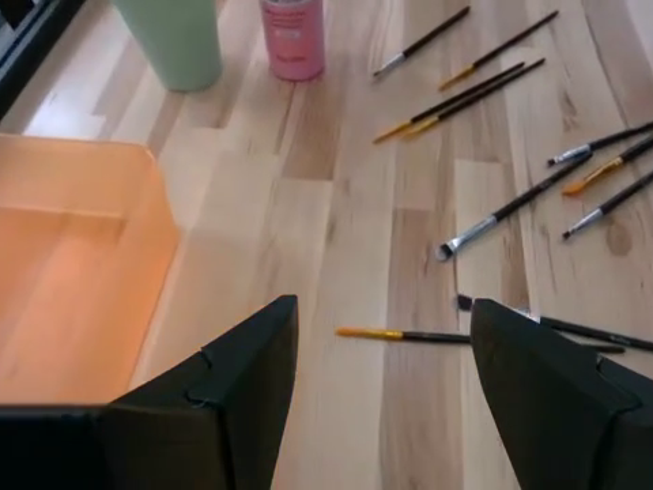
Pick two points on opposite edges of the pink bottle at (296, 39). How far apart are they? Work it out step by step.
True size ≈ 4.4 cm
Endpoints: (267, 41), (323, 38)
Size in pixels = sqrt((323 - 267)^2 + (41 - 38)^2) = 56 px
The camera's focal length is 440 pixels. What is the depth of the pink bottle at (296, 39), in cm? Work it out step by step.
Depth = focal length * true size / size in pixels = 440 * 4.4 / 56 = 34.6 cm
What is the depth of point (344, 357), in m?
0.254
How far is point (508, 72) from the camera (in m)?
0.379
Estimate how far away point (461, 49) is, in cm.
40.0
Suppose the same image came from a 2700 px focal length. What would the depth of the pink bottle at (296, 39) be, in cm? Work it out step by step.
Depth = focal length * true size / size in pixels = 2700 * 4.4 / 56 = 212.1 cm
